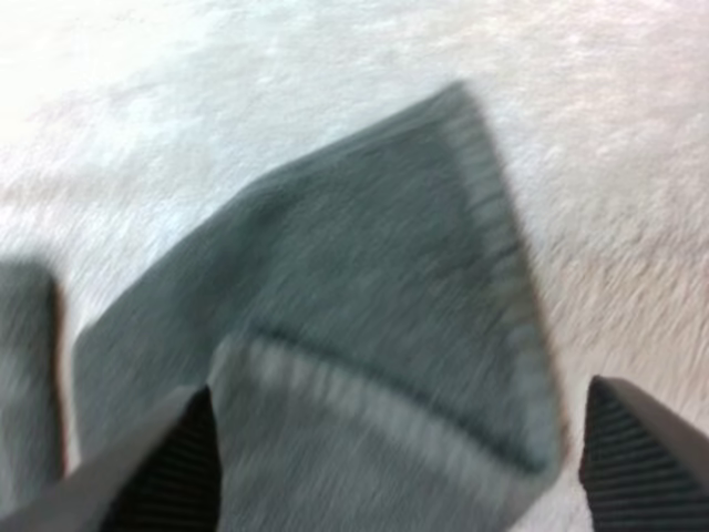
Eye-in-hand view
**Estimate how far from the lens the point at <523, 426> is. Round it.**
23 cm

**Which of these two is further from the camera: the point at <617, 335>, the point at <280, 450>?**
the point at <280, 450>

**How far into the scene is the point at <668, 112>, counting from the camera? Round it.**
20 cm

